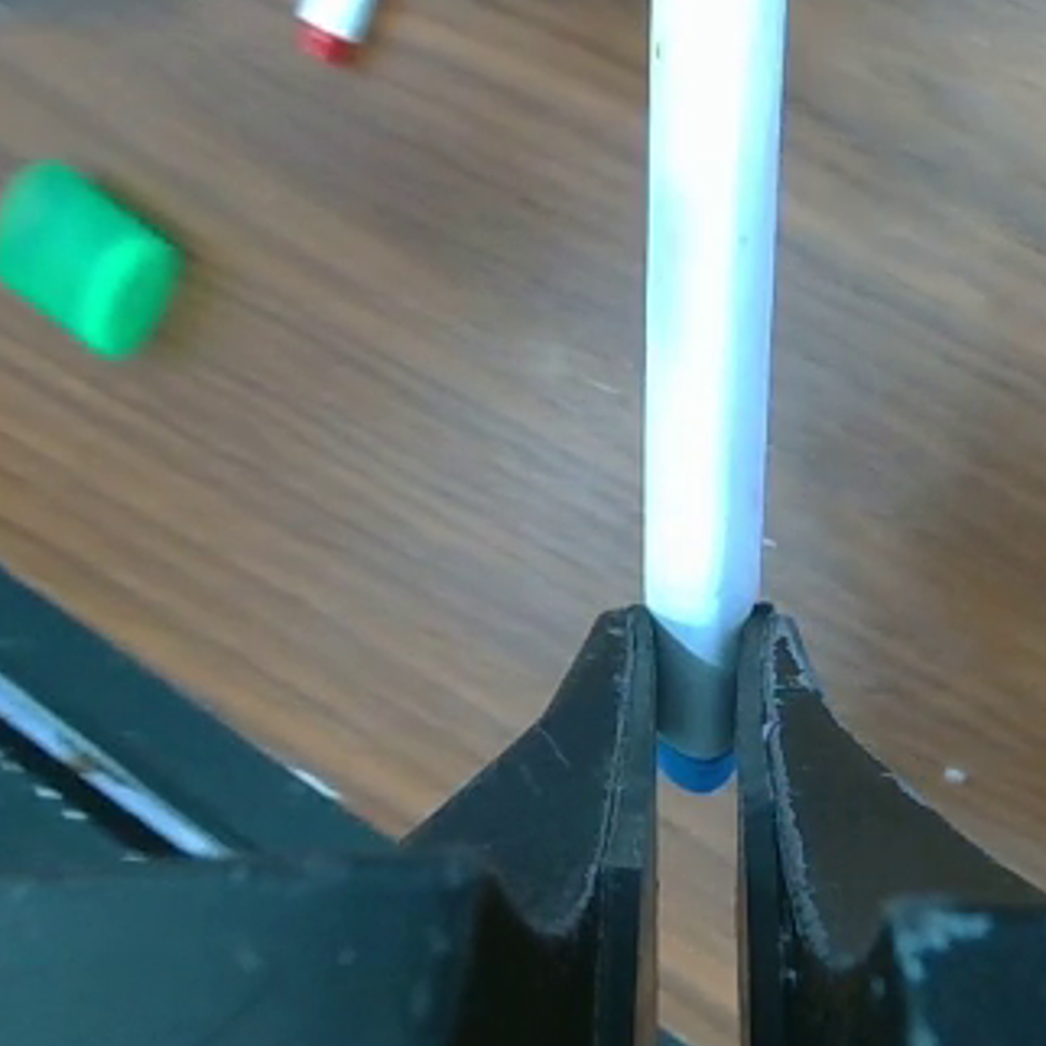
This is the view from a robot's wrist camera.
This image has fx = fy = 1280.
Input: If y increases upward from the bottom of the image, is the y of the green cap at (69, 245) minus the y of the blue cap at (709, 771) negative or positive?
Output: positive
Input: If the blue cap at (709, 771) is going to bump into the green cap at (69, 245) by moving sideways, it has to move which way in the picture, left or right?
Output: left
Input: If a cursor moved straight across the picture from left to right, would it pass the blue cap at (709, 771) before the green cap at (69, 245)?
Output: no
Input: If this were one lens of a stereo pair, which would show the smaller disparity between left and right images: the blue cap at (709, 771) or the green cap at (69, 245)?
Output: the green cap
